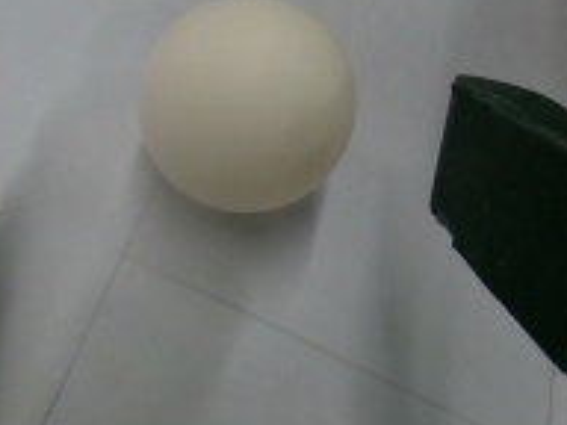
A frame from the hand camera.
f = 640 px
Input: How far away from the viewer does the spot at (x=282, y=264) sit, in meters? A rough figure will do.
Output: Approx. 0.13 m.
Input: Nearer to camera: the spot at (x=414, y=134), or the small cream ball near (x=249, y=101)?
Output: The small cream ball near (x=249, y=101).
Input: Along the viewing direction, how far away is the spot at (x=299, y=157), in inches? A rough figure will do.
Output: Approx. 4 in.
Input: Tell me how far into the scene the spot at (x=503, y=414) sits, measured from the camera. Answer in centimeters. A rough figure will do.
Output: Approx. 14 cm.
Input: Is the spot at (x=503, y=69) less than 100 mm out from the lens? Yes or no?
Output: No.
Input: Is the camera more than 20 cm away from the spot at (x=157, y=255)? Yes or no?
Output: No.
